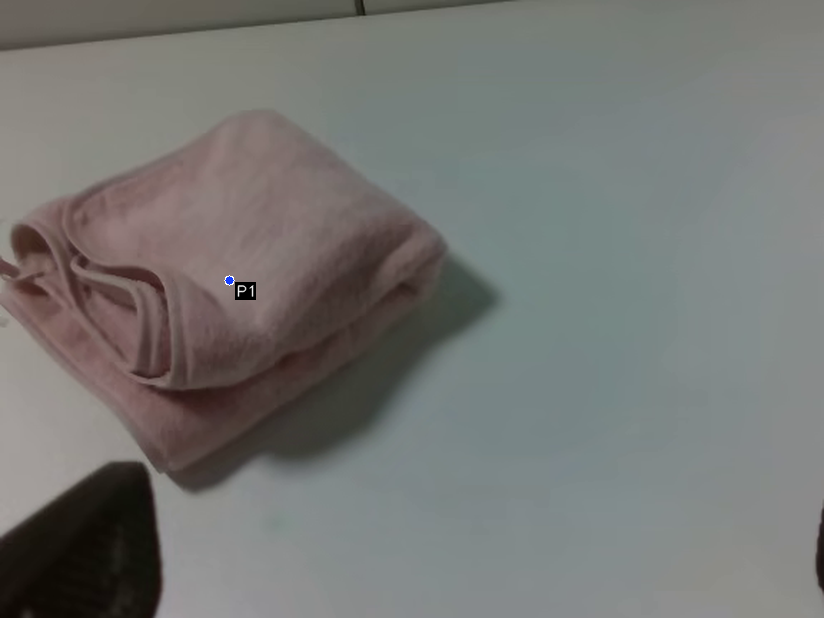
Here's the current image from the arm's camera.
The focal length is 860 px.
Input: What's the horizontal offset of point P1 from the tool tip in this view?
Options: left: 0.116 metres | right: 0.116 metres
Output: left: 0.116 metres
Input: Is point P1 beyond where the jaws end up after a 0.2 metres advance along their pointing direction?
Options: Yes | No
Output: Yes
